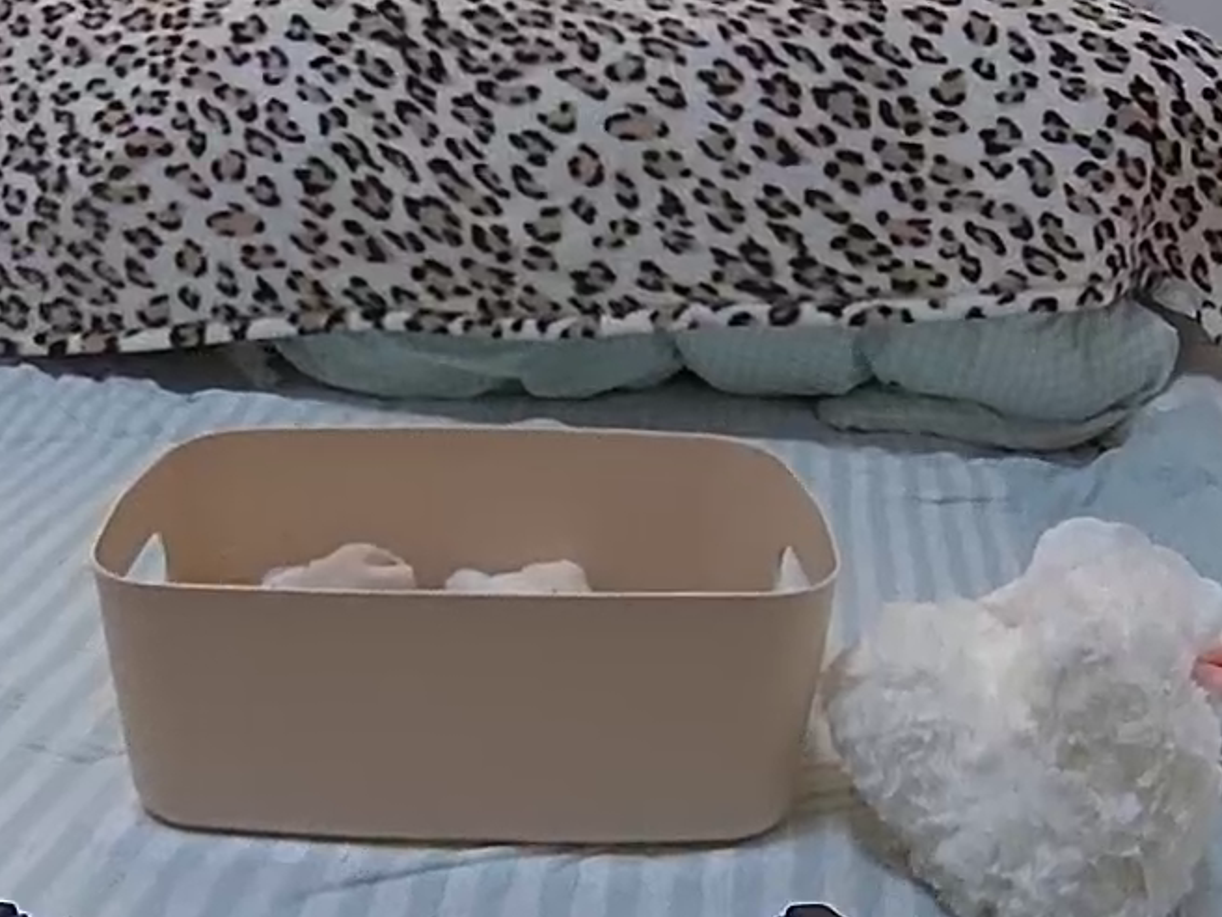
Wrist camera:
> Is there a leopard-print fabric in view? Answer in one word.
Yes
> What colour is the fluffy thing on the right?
The fluffy thing on the right is white.
> Of the leopard-print blanket at [468, 101] and the beige bin at [468, 679], which is a longer way from the camera?
leopard-print blanket
> What's the actual width across the beige bin at [468, 679]? In m, please. Leave out the unit.
0.278
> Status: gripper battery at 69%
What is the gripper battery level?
The gripper battery is at 69%.
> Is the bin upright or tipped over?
The bin is upright.
